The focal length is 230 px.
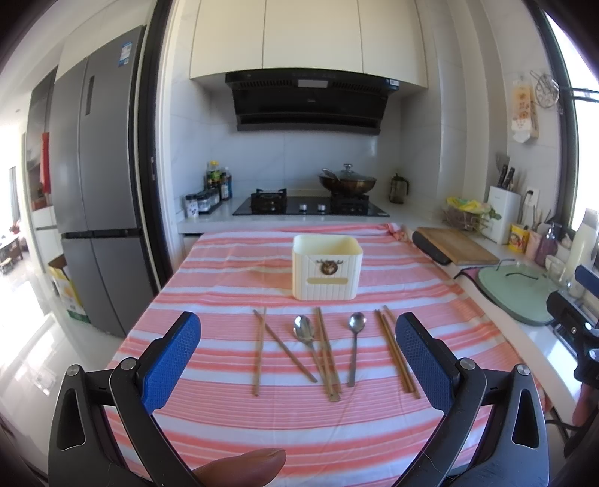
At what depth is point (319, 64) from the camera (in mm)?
846

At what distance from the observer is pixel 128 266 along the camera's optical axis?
94.6 cm

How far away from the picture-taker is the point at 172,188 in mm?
874

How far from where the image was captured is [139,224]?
2.843 feet

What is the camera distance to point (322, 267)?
1.654 ft

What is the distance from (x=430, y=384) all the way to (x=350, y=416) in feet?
0.904

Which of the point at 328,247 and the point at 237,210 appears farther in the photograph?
the point at 237,210

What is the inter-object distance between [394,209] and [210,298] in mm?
1069

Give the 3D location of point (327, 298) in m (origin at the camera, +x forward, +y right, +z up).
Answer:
(0.540, 0.070, -0.120)

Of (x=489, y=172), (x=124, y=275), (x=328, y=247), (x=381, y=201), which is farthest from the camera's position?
(x=381, y=201)

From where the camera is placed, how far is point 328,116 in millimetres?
1169

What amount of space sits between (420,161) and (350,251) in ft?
3.022

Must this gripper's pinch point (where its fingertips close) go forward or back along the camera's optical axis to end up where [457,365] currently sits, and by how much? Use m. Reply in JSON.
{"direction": "back", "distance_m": 0.069}

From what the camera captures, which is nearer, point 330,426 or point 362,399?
point 330,426

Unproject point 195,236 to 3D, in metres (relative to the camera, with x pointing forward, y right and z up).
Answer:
(0.970, -0.459, 0.052)

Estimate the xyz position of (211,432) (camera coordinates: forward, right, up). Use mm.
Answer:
(231, -121, -258)

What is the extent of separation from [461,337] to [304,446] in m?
0.394

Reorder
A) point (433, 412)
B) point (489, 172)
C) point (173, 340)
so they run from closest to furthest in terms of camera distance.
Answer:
point (173, 340) < point (433, 412) < point (489, 172)

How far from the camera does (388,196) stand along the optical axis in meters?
1.467

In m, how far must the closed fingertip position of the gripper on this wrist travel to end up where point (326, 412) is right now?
0.254

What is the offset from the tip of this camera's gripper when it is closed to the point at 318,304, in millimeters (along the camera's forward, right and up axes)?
(402, 48, -97)

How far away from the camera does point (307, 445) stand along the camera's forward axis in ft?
0.732

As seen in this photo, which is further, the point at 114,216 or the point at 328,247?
the point at 114,216

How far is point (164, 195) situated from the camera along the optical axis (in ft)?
2.705

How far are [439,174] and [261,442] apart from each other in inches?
47.94

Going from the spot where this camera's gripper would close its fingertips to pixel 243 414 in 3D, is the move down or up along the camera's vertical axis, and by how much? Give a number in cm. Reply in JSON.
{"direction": "down", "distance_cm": 20.8}

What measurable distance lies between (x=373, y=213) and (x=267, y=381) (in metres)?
0.938
